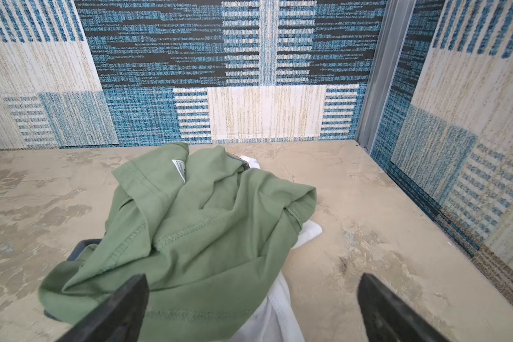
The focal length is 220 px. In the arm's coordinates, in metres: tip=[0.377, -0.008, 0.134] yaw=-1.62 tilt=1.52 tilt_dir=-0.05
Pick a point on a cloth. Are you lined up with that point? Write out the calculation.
Cloth: at (267, 339)
Spot straight below the gripper: below the picture
Gap right in the picture ≈ 0.013 m
Gap up in the picture ≈ 0.028 m
Picture right, in the arm's axes = (cos(yaw), sin(yaw)) = (cos(-1.62), sin(-1.62)) = (-0.049, -0.999)
Picture up, in the arm's axes = (-sin(yaw), cos(yaw)) = (0.999, -0.049)
Move = gap right · picture right + gap up · picture up = 0.013 · (-0.049, -0.999) + 0.028 · (0.999, -0.049) = (0.027, -0.014) m
Goal = tip + move = (0.377, -0.008) + (0.027, -0.014) = (0.404, -0.022) m
Distance to move = √(0.027² + (-0.014)²) = 0.030 m
Lined up (within 0.02 m)? 0.030 ≥ 0.02, so no
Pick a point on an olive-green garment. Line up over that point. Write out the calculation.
Olive-green garment: at (205, 228)
Spot straight below the gripper: below the picture
Gap right in the picture ≈ -0.034 m
Gap up in the picture ≈ 0.064 m
Picture right, in the arm's axes = (cos(yaw), sin(yaw)) = (cos(-1.62), sin(-1.62)) = (-0.049, -0.999)
Picture up, in the arm's axes = (-sin(yaw), cos(yaw)) = (0.999, -0.049)
Move = gap right · picture right + gap up · picture up = -0.034 · (-0.049, -0.999) + 0.064 · (0.999, -0.049) = (0.066, 0.031) m
Goal = tip + move = (0.377, -0.008) + (0.066, 0.031) = (0.443, 0.023) m
Distance to move = √(0.066² + 0.031²) = 0.073 m
Lined up before the move (within 0.02 m)? 0.073 ≥ 0.02, so no
